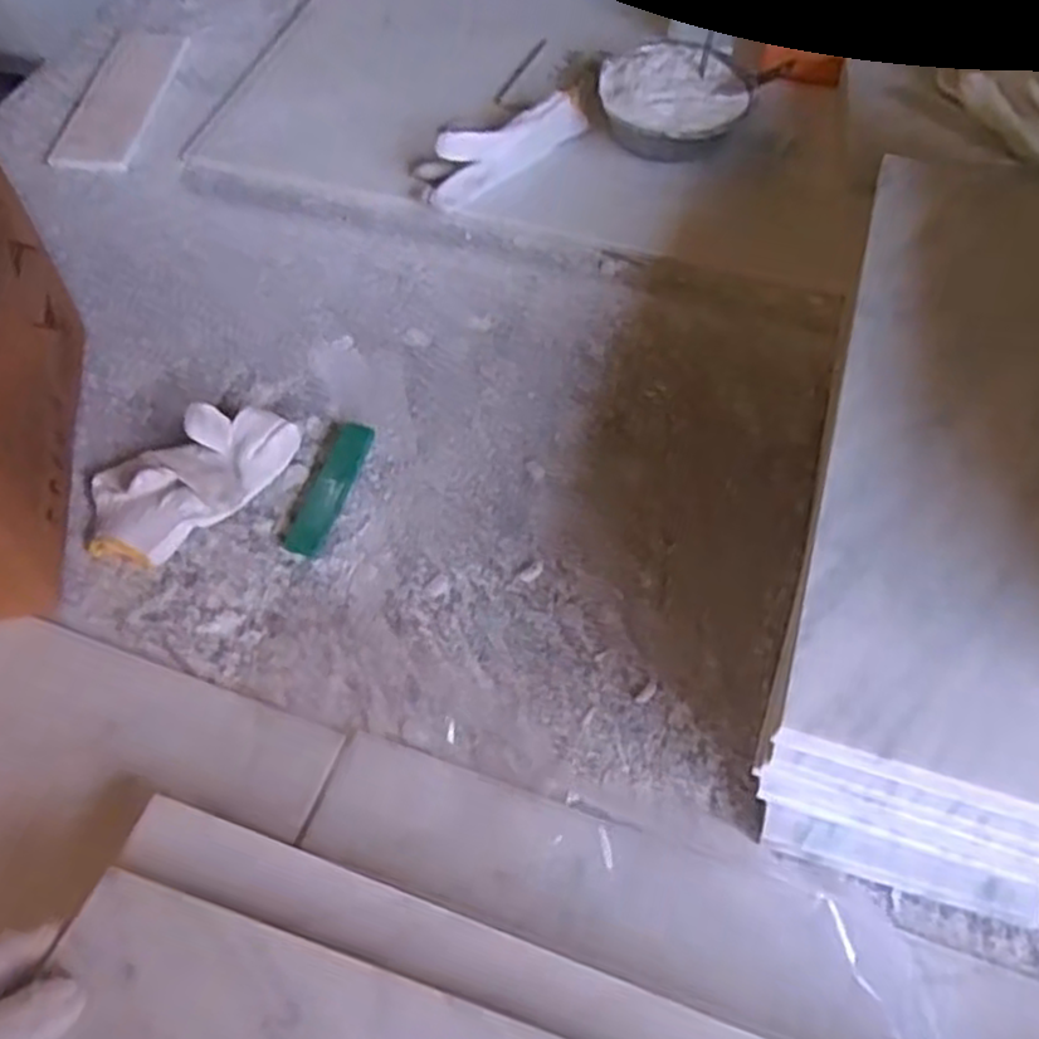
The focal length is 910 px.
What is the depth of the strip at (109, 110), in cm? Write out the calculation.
Opposite edges: (158, 33), (83, 170)
Actual span ≈ 16.4 cm
Span in pixels = √((158 - 83)² + (170 - 33)²) = 156 px
Distance = focal length × actual span / span in pixels = 910 × 16.4 / 156 = 95.7 cm
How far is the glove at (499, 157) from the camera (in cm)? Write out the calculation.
Opposite edges: (429, 194), (588, 123)
Actual span ≈ 16.3 cm
Span in pixels = √((588 - 429)² + (194 - 123)²) = 174 px
Distance = focal length × actual span / span in pixels = 910 × 16.3 / 174 = 85.2 cm
